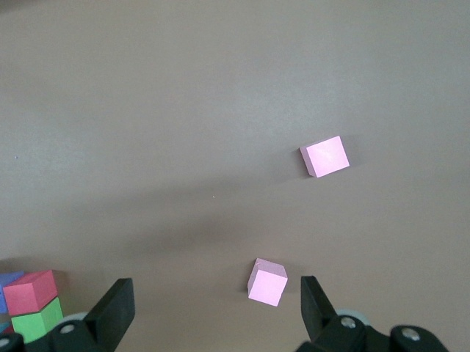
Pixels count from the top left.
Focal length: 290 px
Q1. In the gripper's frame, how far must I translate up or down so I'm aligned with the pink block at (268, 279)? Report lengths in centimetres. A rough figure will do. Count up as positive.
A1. -18

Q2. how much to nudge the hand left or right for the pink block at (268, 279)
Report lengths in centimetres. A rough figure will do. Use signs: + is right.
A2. +7

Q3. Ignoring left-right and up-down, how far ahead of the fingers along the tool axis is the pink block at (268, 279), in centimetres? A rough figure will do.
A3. 36

